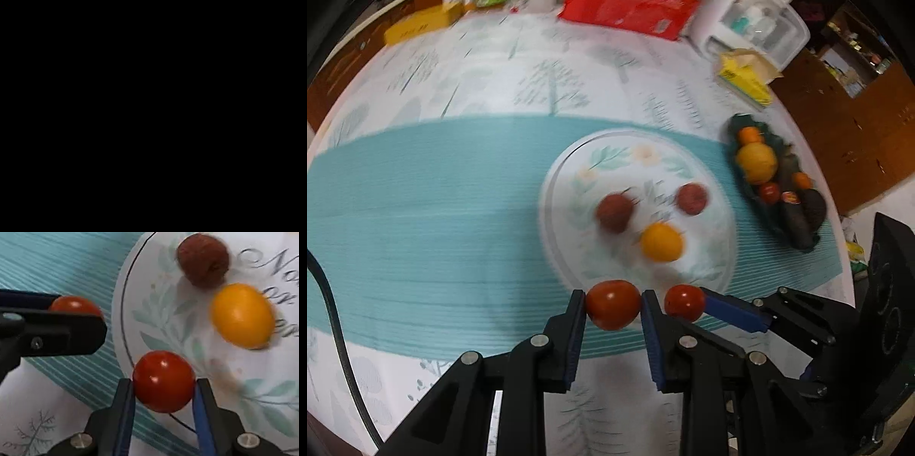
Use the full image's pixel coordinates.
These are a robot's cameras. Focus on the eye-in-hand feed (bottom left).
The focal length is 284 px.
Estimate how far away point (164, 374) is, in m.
0.107
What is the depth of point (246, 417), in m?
0.135
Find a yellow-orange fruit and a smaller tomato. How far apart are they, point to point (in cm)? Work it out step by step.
Yellow-orange fruit: pixel (242, 315), depth: about 13.4 cm
Smaller tomato: pixel (164, 381), depth: about 10.6 cm
Offset across the image: about 4.5 cm
Depth offset = 13.4 - 10.6 = 2.8 cm
Straight-line distance = sqrt(offset across the image^2 + depth offset^2) = sqrt(4.5^2 + 2.8^2) = 5.3 cm
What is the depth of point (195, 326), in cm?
16.5
